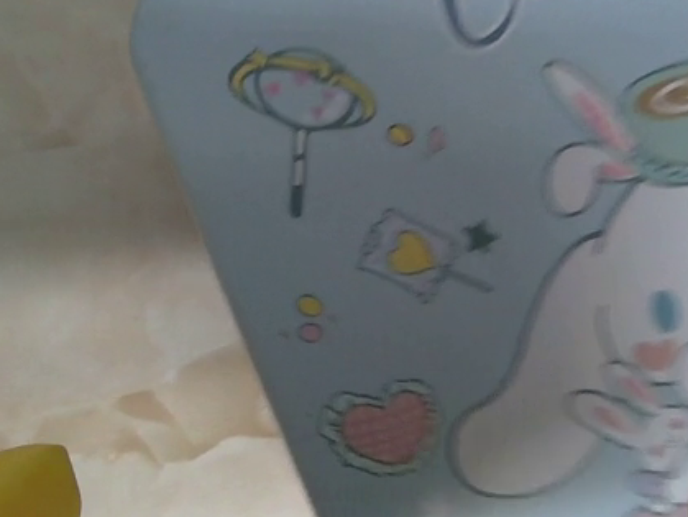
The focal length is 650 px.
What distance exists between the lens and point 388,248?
10.5 cm

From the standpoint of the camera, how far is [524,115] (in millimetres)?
109

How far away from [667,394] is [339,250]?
0.068 m

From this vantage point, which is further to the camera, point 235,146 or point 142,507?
point 142,507

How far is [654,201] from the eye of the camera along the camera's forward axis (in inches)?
4.52

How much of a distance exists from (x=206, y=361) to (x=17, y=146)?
0.232 ft

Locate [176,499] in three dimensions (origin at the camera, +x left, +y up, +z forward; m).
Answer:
(0.043, -0.063, 0.171)

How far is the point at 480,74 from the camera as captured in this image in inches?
4.23

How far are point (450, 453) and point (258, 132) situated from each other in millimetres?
61

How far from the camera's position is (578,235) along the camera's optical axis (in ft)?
0.366

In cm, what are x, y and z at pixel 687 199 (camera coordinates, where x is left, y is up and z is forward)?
(-6.4, 1.1, 11.6)

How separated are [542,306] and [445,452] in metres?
0.030

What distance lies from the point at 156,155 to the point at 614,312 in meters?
0.117

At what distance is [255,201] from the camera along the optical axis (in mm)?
101

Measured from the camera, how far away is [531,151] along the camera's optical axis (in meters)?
0.109

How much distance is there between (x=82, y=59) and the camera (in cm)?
16.3

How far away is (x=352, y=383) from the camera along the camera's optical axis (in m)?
0.104

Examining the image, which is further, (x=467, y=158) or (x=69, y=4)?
(x=69, y=4)

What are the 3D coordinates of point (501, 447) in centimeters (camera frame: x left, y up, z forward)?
(-2.7, -3.2, 11.0)

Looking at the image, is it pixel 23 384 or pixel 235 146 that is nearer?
pixel 235 146

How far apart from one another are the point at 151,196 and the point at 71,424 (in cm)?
6.0
